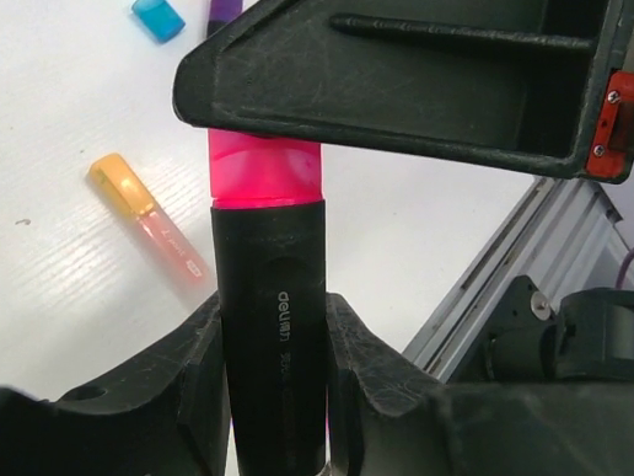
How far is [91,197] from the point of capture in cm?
30.0

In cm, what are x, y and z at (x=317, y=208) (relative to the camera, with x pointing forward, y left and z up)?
(11.7, 0.0, 0.7)

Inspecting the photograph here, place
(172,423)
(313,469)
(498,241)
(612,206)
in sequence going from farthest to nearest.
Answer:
(612,206) > (498,241) > (313,469) > (172,423)

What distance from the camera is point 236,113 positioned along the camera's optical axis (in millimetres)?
96

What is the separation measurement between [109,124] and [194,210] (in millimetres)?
80

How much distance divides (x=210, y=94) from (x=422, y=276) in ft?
1.19

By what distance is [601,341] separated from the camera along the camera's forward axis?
1.093 feet

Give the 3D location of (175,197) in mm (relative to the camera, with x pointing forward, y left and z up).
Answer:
(330, 98, 28)

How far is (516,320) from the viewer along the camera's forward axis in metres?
0.47

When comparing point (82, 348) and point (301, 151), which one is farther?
point (82, 348)

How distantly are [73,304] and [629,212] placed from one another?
0.63 metres

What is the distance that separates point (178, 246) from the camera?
0.31 meters

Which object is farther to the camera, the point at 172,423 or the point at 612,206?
the point at 612,206

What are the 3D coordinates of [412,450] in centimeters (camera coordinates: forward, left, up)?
(4.3, -0.9, -1.9)

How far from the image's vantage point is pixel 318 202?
118 mm

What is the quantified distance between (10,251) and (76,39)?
0.15 m

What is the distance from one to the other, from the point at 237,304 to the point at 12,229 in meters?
0.22

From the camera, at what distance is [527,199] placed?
55.1cm

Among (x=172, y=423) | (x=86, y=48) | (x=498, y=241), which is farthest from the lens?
(x=498, y=241)

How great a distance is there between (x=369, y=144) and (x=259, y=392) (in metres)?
0.07

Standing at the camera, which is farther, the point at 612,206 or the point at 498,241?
the point at 612,206

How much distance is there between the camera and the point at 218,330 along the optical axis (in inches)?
4.38

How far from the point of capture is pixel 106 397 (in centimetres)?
6.9
